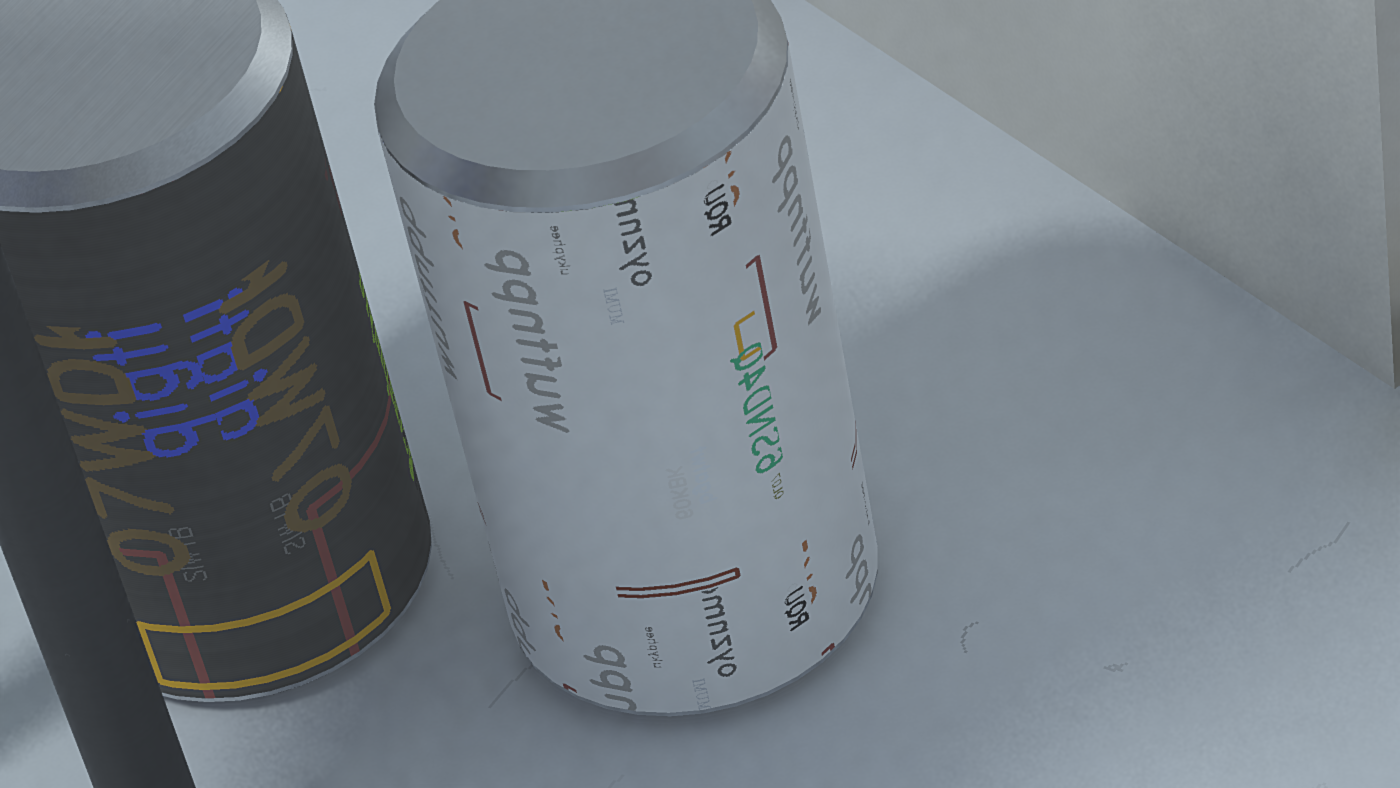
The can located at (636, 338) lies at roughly 0.62m from the camera.
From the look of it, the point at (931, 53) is 0.79m from the camera.
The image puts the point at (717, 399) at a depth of 0.63m.
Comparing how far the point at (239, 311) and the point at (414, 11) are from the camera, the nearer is the point at (239, 311).
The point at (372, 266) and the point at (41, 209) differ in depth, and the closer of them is the point at (41, 209).
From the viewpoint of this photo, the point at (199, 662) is 0.69m away.
